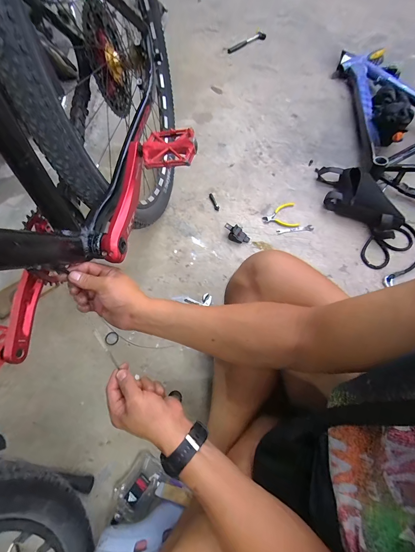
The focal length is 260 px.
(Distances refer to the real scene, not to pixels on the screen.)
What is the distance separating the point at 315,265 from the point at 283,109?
0.745m

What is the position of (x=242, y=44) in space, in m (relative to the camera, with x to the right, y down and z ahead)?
(0.190, -1.261, 1.398)

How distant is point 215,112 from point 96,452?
3.916ft

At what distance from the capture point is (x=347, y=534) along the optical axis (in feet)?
0.991

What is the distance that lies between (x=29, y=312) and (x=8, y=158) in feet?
0.769

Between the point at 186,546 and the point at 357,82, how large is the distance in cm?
163.2

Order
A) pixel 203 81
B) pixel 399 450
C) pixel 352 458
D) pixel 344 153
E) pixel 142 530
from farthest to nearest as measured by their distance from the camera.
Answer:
1. pixel 203 81
2. pixel 344 153
3. pixel 142 530
4. pixel 352 458
5. pixel 399 450

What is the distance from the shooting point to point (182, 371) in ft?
2.057

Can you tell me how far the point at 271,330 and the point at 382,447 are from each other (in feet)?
0.574

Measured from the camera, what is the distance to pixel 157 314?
0.398 m

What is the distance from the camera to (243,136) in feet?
3.242

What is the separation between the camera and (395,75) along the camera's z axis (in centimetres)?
110.2

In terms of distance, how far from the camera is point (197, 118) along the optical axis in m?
1.054

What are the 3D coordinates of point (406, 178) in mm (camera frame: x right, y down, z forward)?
(678, -332, 877)

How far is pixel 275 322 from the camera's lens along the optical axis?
0.383 meters

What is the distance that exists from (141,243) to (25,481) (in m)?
0.588

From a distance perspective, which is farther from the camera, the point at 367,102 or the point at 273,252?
the point at 367,102

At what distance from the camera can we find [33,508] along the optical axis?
309mm

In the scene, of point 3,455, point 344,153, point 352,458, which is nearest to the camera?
point 352,458

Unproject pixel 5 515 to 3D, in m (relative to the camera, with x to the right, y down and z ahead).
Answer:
(-0.216, 0.258, 0.276)

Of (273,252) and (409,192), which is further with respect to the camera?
(409,192)

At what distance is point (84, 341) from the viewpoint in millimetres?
654

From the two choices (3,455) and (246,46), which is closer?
(3,455)
